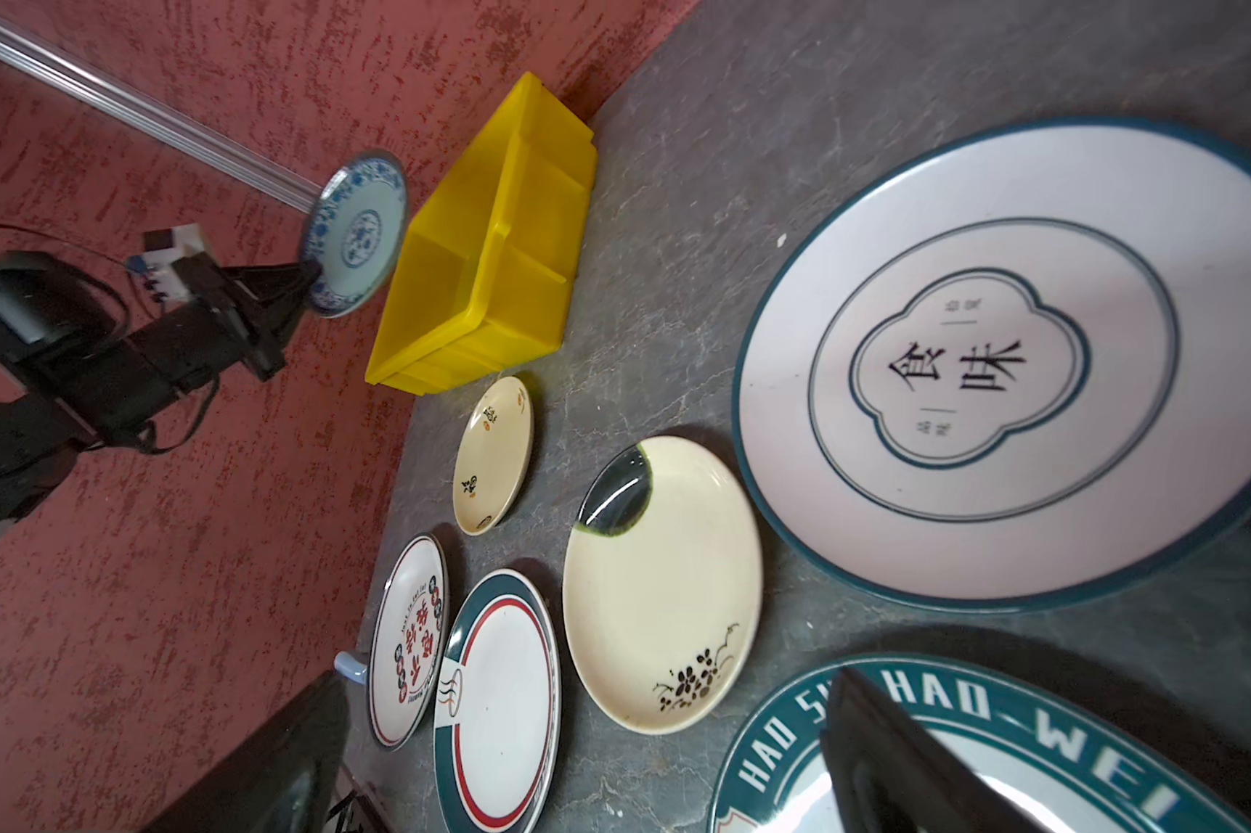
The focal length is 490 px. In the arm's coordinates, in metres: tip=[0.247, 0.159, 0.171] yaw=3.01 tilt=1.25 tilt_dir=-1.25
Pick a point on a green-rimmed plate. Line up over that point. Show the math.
Green-rimmed plate: at (1078, 775)
Where the gripper would land: (914, 718)
Error right in the picture ≈ 0.040 m
Error up in the picture ≈ -0.015 m
Picture right, in the arm's axes = (cos(yaw), sin(yaw)) = (cos(3.01), sin(3.01)) = (-0.991, 0.131)
Picture up, in the arm's axes = (-sin(yaw), cos(yaw)) = (-0.131, -0.991)
Move = error right × picture right + error up × picture up = 0.040 × (-0.991, 0.131) + (-0.015) × (-0.131, -0.991) = (-0.038, 0.020) m
Goal = tip + move = (0.247, 0.159) + (-0.038, 0.020) = (0.209, 0.179) m
Distance to move = √((-0.038)² + 0.020²) = 0.043 m
Lined up before the move (within 0.02 m)? 0.043 ≥ 0.02, so no
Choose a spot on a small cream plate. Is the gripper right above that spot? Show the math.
Small cream plate: at (497, 437)
Where the gripper would land: (914, 718)
Error right in the picture ≈ -0.321 m
Error up in the picture ≈ 0.254 m
Picture right, in the arm's axes = (cos(yaw), sin(yaw)) = (cos(3.01), sin(3.01)) = (-0.991, 0.131)
Picture up, in the arm's axes = (-sin(yaw), cos(yaw)) = (-0.131, -0.991)
Move = error right × picture right + error up × picture up = -0.321 × (-0.991, 0.131) + 0.254 × (-0.131, -0.991) = (0.285, -0.294) m
Goal = tip + move = (0.247, 0.159) + (0.285, -0.294) = (0.532, -0.135) m
Distance to move = √(0.285² + (-0.294)²) = 0.409 m
Lined up (within 0.02 m)? 0.409 ≥ 0.02, so no
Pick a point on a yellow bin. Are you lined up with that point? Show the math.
Yellow bin: at (493, 243)
Where the gripper would land: (914, 718)
Error right in the picture ≈ -0.177 m
Error up in the picture ≈ 0.332 m
Picture right, in the arm's axes = (cos(yaw), sin(yaw)) = (cos(3.01), sin(3.01)) = (-0.991, 0.131)
Picture up, in the arm's axes = (-sin(yaw), cos(yaw)) = (-0.131, -0.991)
Move = error right × picture right + error up × picture up = -0.177 × (-0.991, 0.131) + 0.332 × (-0.131, -0.991) = (0.132, -0.352) m
Goal = tip + move = (0.247, 0.159) + (0.132, -0.352) = (0.379, -0.193) m
Distance to move = √(0.132² + (-0.352)²) = 0.376 m
Lined up (within 0.02 m)? 0.376 ≥ 0.02, so no
